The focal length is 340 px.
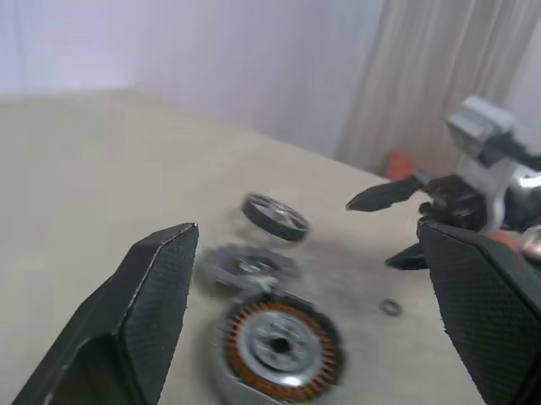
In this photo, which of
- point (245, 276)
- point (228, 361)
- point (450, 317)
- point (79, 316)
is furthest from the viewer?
point (245, 276)

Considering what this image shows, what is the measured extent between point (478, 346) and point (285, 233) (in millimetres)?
254

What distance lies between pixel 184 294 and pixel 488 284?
0.071 meters

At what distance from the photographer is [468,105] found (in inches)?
9.79

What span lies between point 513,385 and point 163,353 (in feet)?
0.232

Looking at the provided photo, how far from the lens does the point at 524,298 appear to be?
0.060 metres

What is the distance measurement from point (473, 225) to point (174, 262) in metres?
0.267

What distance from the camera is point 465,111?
0.815 ft

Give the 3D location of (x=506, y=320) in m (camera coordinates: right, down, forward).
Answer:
(0.046, 0.023, 0.064)

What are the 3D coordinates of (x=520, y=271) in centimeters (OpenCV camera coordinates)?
(5.0, 1.4, 6.5)

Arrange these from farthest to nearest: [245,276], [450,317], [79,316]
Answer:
[245,276], [450,317], [79,316]

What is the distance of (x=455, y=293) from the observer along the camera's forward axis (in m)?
0.080

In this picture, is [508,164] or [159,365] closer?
[159,365]

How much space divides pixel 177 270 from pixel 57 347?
3.1 cm

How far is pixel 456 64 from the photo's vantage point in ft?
3.946

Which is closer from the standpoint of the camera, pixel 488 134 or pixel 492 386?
pixel 492 386

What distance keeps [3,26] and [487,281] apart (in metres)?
0.683

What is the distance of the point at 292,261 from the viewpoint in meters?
0.299

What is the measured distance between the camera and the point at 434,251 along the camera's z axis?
0.089 metres

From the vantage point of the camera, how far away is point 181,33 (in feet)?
2.552

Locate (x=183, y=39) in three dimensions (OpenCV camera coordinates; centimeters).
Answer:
(-20.9, -39.2, 78.7)

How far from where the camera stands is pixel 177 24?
0.764 metres

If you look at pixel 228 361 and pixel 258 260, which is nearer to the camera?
pixel 228 361
